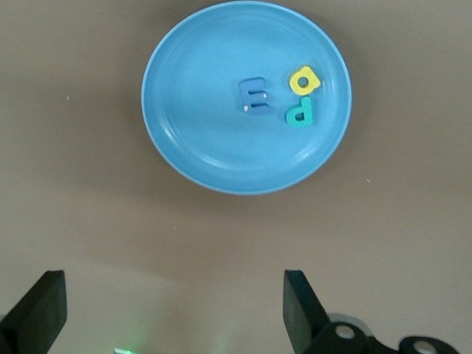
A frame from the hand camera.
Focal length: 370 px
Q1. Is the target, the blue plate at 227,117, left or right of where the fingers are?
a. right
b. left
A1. a. right

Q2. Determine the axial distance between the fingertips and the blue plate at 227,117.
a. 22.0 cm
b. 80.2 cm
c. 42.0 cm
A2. a. 22.0 cm

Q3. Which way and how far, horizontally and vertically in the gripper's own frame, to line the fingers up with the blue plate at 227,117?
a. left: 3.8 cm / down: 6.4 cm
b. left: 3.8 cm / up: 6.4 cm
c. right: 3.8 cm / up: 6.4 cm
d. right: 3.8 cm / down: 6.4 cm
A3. c. right: 3.8 cm / up: 6.4 cm

